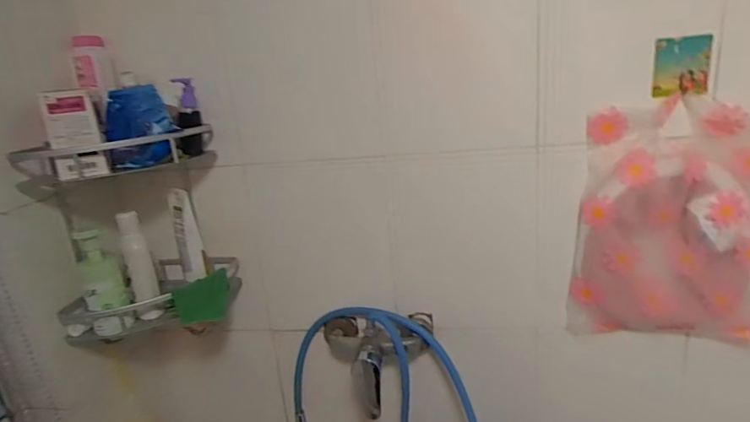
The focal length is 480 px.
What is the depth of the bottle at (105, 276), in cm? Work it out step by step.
Opposite edges: (86, 230), (116, 334)
Physical size ≈ 16.7 cm
Size in pixels = √((116 - 86)² + (334 - 230)²) = 108 px
Depth = focal length × physical size / size in pixels = 480 × 16.7 / 108 = 74.2 cm
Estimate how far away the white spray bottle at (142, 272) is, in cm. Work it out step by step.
Opposite edges: (125, 212), (154, 319)
Physical size ≈ 17.9 cm
Size in pixels = √((154 - 125)² + (319 - 212)²) = 111 px
Depth = focal length × physical size / size in pixels = 480 × 17.9 / 111 = 77.4 cm
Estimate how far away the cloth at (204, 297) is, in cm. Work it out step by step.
Opposite edges: (174, 306), (229, 287)
Physical size ≈ 10.0 cm
Size in pixels = √((229 - 174)² + (306 - 287)²) = 58 px
Depth = focal length × physical size / size in pixels = 480 × 10.0 / 58 = 82.8 cm
